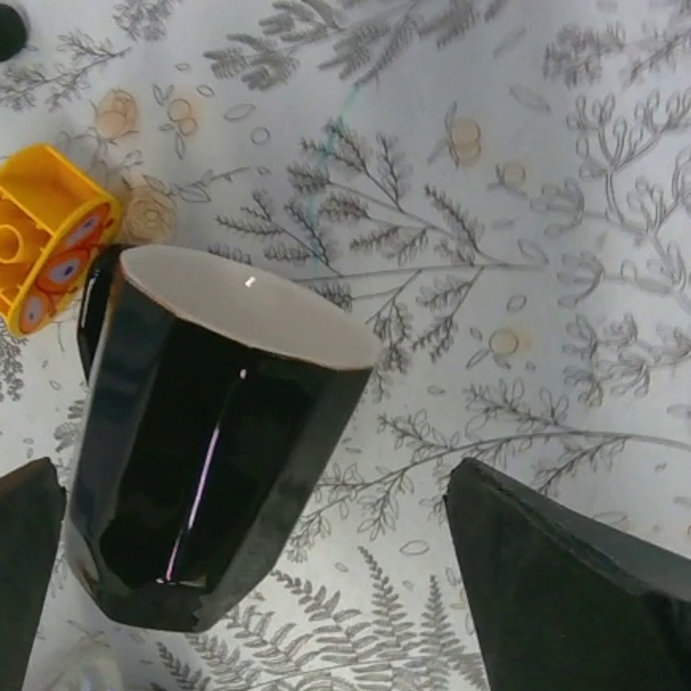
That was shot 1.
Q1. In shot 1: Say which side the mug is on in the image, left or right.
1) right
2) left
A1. 2

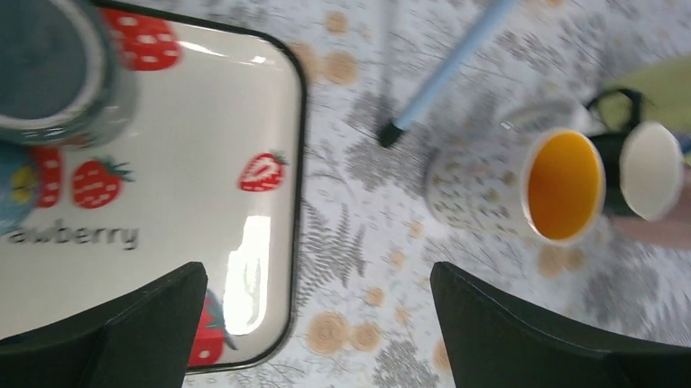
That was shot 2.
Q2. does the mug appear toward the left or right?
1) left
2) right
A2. 2

